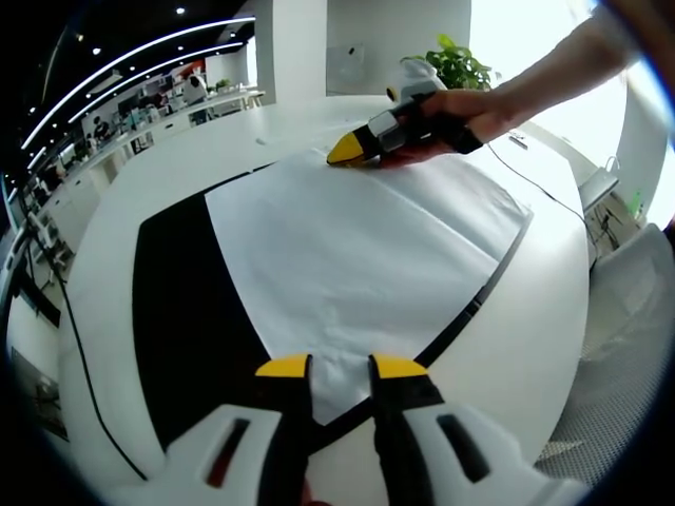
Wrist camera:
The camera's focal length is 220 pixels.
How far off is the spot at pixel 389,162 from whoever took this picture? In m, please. 0.260
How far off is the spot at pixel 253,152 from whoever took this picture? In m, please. 0.351
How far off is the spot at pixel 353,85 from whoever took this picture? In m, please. 2.584
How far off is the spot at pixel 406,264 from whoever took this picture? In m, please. 0.167
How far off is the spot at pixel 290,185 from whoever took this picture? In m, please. 0.251
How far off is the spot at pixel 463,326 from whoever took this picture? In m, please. 0.133
